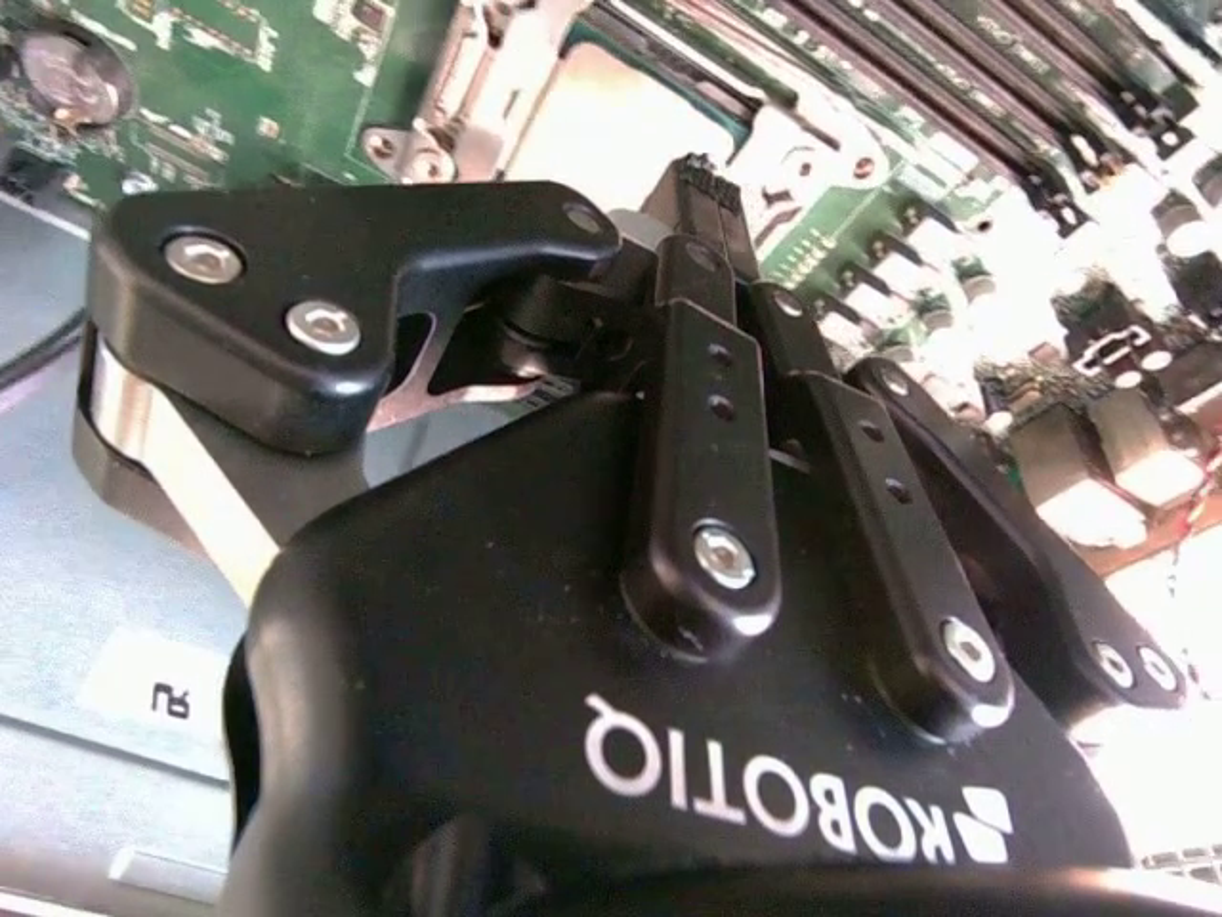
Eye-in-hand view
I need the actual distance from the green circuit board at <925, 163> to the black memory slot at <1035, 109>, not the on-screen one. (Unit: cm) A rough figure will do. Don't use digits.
Two centimetres.
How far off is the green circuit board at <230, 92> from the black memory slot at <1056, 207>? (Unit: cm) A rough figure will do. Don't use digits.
Eighteen centimetres.
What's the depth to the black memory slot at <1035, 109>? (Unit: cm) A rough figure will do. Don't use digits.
Fifteen centimetres.
